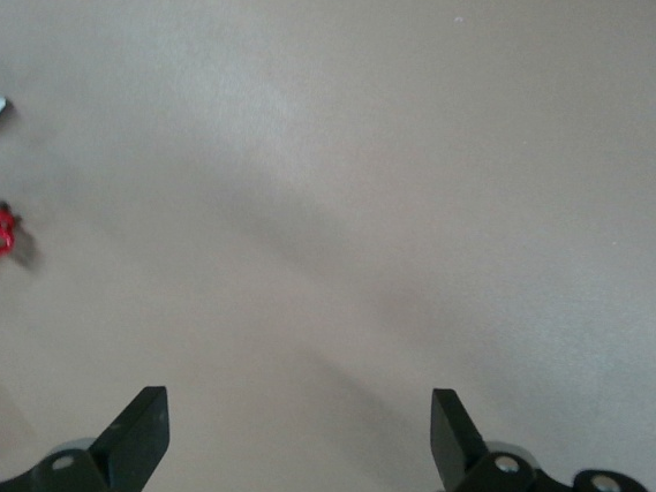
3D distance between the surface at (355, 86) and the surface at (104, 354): 0.235 m
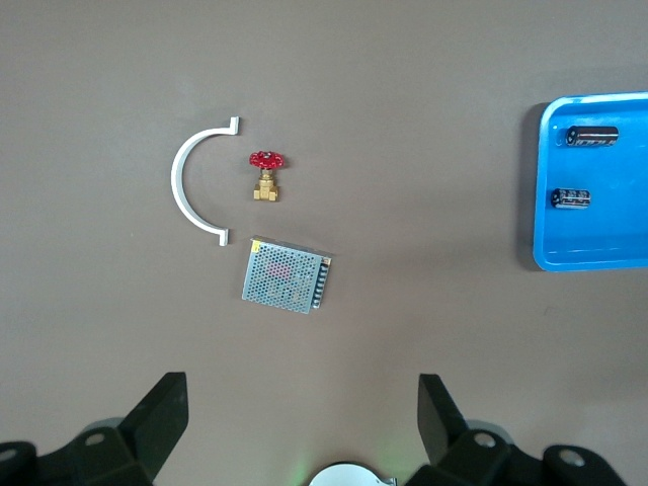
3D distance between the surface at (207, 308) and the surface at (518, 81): 0.612 m
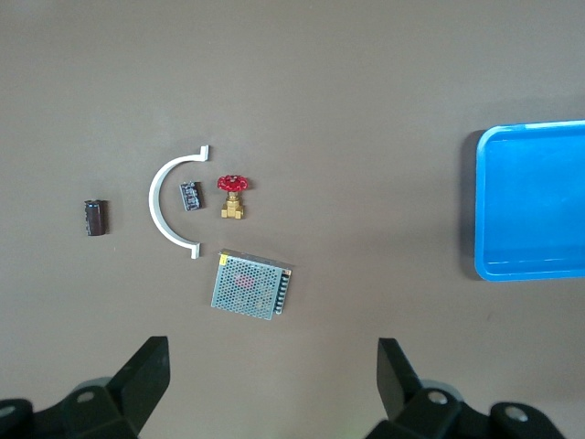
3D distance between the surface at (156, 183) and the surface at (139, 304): 0.235 m
